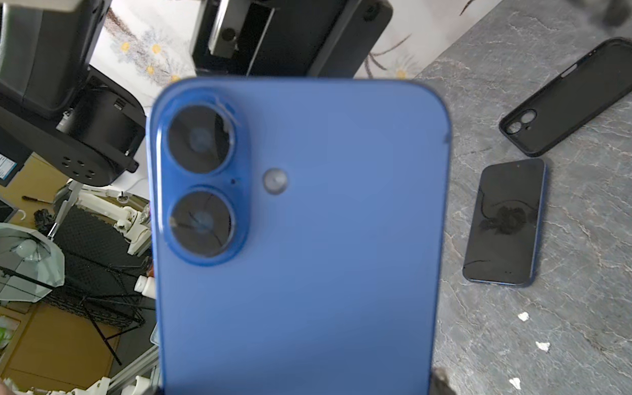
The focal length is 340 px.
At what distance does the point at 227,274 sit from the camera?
0.085 meters

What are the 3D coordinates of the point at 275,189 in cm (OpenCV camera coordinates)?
(-1.0, -0.2, 8.3)

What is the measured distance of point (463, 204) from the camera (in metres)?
0.471

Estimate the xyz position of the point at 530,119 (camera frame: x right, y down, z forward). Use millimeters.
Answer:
(272, -93, 468)

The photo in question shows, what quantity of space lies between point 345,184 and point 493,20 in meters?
0.665

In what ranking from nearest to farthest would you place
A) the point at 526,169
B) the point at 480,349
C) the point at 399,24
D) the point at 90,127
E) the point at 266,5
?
the point at 266,5
the point at 90,127
the point at 480,349
the point at 526,169
the point at 399,24

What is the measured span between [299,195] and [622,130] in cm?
44.7

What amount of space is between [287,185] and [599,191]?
410 mm

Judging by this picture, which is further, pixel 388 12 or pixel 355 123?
pixel 388 12

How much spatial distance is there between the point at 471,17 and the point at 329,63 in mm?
650

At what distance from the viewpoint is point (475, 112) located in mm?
538

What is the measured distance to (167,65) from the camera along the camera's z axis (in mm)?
649

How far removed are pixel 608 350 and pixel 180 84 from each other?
1.256ft

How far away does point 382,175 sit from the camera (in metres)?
0.083

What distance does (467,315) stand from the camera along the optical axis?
1.289 ft

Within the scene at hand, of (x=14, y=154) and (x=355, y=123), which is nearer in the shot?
(x=355, y=123)

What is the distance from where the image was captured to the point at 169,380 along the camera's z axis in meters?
0.087

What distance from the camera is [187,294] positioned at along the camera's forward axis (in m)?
0.085

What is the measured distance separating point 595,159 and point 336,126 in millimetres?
423

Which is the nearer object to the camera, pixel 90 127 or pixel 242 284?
pixel 242 284

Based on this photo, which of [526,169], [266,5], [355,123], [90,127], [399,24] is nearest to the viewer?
[355,123]

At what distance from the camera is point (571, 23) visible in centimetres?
50.2

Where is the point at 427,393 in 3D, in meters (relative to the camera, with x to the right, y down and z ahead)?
(0.029, 0.049, 0.092)
